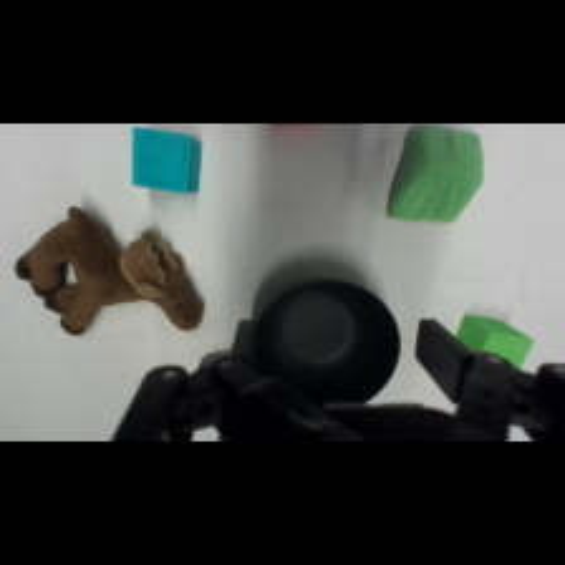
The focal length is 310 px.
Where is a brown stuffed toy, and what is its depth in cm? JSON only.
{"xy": [147, 268], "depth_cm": 33.6}
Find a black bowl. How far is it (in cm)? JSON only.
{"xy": [331, 341], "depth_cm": 41.4}
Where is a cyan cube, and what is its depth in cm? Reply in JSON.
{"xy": [162, 160], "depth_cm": 30.4}
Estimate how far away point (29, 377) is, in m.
0.431
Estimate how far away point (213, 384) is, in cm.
10.2
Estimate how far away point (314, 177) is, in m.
0.358
